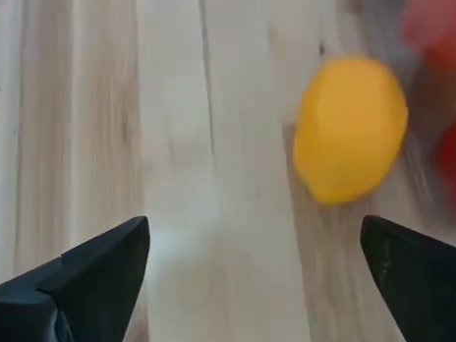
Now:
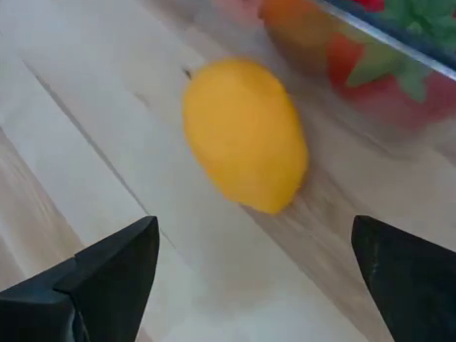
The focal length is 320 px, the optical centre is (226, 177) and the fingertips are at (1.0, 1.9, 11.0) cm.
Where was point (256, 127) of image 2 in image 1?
[370, 131]
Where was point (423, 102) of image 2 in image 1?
out of view
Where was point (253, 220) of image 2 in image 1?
[289, 196]
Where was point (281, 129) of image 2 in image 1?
[386, 148]
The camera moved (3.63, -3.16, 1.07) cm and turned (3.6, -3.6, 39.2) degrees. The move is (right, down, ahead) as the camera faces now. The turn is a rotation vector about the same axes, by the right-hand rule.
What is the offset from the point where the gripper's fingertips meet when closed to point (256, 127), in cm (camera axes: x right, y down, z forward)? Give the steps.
Same point in image 1: (370, 131)
Lens distortion: small
Corrected for the turn = (370, 131) rotated by (-3.6, 3.6, -39.2) degrees = (335, 61)
Disparity in x = 335 − 256 = 79 px
Pixels from centre = 335 − 226 = 109 px
Depth = (focal length × move right − pixels from centre × move ahead) ÷ disparity = (320 × 3.63 − 109 × 1.07) ÷ 79 = (1161.6 − 116.63) ÷ 79 = 1044.97 ÷ 79 = 13.2 cm
Right of the camera = (x − centre x) × depth ÷ focal length = (256 − 226) × 13.2 ÷ 320 = 1.2 cm
Down from the camera = (y − centre y) × depth ÷ focal length = (127 − 177) × 13.2 ÷ 320 = -2.1 cm
From the fingertips = (right, down, depth) − fingertips = (1.2, -2.1, 13.2) − (1.0, 1.9, 11.0) = (0.2, -4.0, 2.2) cm
Would closing now pinch that exact spot? no
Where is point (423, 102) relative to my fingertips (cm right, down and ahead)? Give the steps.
Same point in image 1: out of view, so can't triangulate
Depth ≈ 11.7 cm
Right of the camera = (x − centre x) × depth ÷ focal length = (423 − 226) × 11.7 ÷ 320 = 7.2 cm
Down from the camera = (y − centre y) × depth ÷ focal length = (102 − 177) × 11.7 ÷ 320 = -2.7 cm
From the fingertips = (right, down, depth) − fingertips = (7.2, -2.7, 11.7) − (1.0, 1.9, 11.0) = (6.2, -4.6, 0.7) cm
Would closing now pinch that exact spot? no
